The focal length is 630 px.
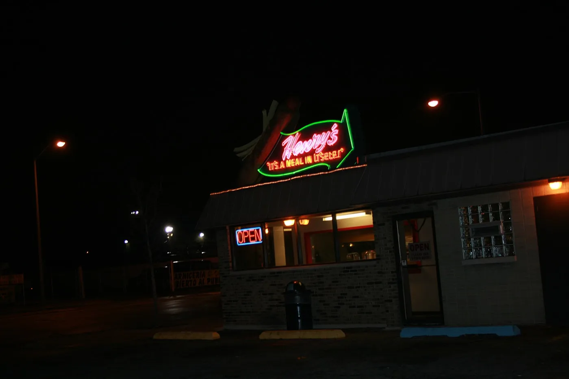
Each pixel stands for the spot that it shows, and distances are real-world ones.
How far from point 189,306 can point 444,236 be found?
15.6 meters

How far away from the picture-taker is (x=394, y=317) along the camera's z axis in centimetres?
1353

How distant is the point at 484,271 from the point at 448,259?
0.78 metres

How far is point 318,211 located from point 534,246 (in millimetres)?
4689

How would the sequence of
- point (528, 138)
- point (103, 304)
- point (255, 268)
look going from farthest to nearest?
point (103, 304), point (255, 268), point (528, 138)

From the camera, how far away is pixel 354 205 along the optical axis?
13.6 m

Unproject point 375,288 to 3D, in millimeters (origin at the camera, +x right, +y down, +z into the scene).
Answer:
(2022, 2198, 13898)

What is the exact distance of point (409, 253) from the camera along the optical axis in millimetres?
14102

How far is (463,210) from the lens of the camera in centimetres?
1288

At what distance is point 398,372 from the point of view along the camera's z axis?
28.6ft

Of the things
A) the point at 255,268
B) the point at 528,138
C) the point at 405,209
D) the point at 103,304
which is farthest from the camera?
the point at 103,304

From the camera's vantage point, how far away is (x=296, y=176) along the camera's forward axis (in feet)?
50.0

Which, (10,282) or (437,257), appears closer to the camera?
(437,257)

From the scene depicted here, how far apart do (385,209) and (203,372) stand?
19.1 ft

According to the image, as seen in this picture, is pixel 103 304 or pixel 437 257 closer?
pixel 437 257

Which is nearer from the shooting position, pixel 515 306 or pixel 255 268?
pixel 515 306

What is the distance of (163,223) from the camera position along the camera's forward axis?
964 inches

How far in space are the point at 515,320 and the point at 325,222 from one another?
16.4 ft

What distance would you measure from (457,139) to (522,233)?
2.29 m

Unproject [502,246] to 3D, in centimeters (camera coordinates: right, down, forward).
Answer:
(429, 113, 1236)

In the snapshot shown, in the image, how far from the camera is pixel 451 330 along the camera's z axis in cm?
1174

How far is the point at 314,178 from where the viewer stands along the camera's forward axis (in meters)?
14.8

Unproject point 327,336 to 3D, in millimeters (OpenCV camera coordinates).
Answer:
(878, 3013, 12844)
